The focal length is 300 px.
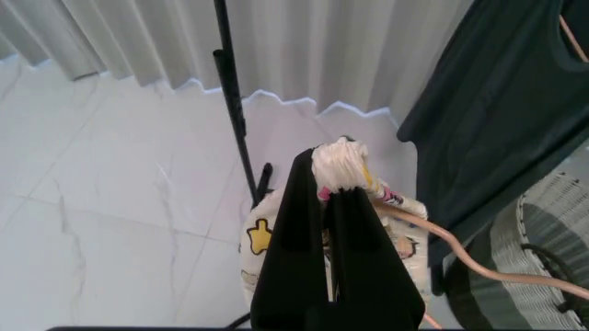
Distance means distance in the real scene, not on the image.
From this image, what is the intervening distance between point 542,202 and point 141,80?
1.782 metres

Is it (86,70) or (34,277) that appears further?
(86,70)

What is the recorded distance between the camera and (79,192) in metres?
1.238

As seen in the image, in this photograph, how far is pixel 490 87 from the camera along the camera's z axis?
51.9 cm

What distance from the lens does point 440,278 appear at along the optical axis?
1056 millimetres

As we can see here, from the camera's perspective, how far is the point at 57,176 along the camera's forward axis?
127.5cm

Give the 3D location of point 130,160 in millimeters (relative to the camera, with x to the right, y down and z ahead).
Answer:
(-730, -36, 1333)

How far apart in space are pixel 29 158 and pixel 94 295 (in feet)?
2.477

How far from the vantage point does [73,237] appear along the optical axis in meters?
1.132

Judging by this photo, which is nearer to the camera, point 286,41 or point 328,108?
point 286,41

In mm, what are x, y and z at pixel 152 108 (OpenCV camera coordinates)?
(-708, -306, 1497)

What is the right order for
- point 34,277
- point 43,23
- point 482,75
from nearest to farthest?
1. point 482,75
2. point 34,277
3. point 43,23

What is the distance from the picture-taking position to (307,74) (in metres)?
1.400

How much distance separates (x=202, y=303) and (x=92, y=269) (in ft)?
1.415

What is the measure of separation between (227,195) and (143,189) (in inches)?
14.25

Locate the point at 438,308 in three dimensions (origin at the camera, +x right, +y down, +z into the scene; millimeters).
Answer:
(507, 487, 1026)

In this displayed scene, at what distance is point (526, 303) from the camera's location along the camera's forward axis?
697mm

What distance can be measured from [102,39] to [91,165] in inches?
24.05

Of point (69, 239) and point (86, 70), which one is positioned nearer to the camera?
point (69, 239)

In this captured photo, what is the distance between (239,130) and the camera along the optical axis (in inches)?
32.08

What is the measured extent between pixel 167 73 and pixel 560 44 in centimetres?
150.3

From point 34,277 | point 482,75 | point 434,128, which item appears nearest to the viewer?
point 482,75

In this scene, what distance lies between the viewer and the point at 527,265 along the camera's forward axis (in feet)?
2.214
